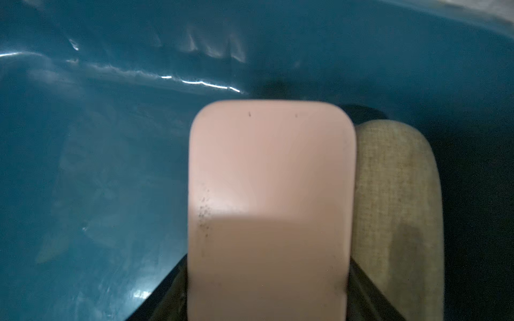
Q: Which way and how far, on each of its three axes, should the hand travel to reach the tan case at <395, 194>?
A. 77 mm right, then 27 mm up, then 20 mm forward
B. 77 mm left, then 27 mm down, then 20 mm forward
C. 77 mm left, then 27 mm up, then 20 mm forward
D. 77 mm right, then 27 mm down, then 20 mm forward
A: A
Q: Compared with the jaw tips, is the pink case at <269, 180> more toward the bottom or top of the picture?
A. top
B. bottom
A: A
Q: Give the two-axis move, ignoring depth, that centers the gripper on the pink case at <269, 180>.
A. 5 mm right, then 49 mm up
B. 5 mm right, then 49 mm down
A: A
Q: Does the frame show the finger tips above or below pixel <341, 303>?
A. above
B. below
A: A
